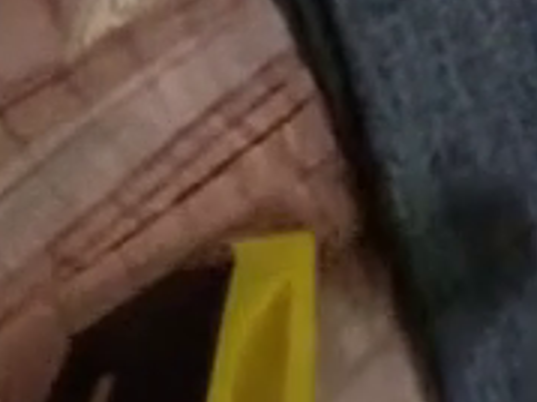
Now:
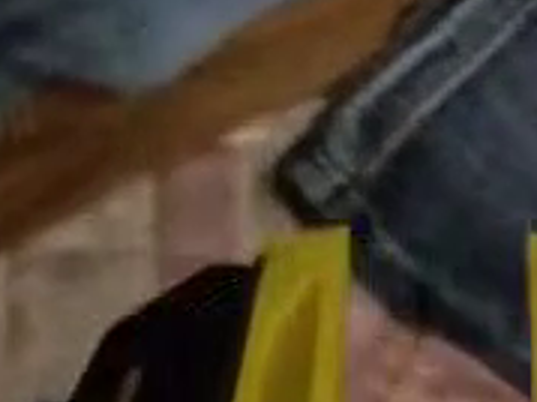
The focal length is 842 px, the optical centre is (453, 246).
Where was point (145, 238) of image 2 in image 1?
out of view
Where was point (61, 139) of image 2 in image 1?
out of view
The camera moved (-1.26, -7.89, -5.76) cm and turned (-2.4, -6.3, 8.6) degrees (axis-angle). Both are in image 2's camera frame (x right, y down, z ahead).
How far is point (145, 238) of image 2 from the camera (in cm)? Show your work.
Same point in image 1: out of view, so can't triangulate
Depth by eye ≈ 25.6 cm
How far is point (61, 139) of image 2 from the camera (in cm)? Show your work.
Same point in image 1: out of view, so can't triangulate
Depth by eye ≈ 23.8 cm
